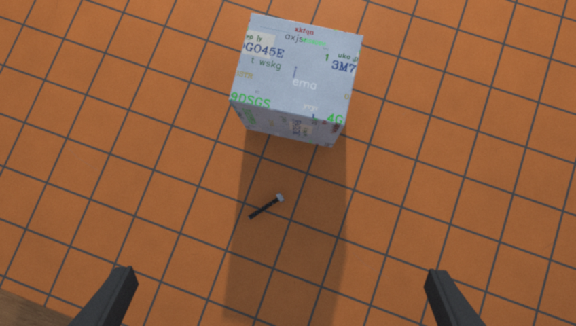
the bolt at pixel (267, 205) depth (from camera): 303 mm
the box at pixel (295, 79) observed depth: 235 mm
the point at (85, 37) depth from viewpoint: 336 mm
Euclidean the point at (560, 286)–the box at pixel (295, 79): 289 mm
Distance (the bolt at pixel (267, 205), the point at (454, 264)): 172 mm
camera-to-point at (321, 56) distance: 237 mm
